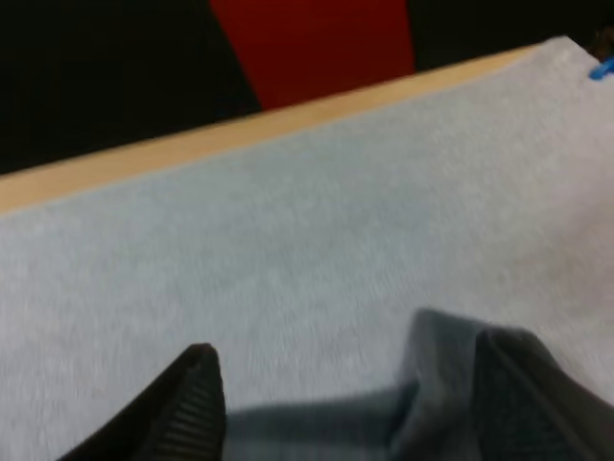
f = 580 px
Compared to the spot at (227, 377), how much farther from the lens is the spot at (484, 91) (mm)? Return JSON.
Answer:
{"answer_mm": 158}
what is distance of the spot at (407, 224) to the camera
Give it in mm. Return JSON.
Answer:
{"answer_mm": 462}
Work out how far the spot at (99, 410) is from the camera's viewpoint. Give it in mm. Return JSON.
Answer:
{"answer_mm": 364}
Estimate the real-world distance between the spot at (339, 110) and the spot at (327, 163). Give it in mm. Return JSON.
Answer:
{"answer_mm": 61}
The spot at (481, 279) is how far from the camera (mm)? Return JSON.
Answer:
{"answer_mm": 447}
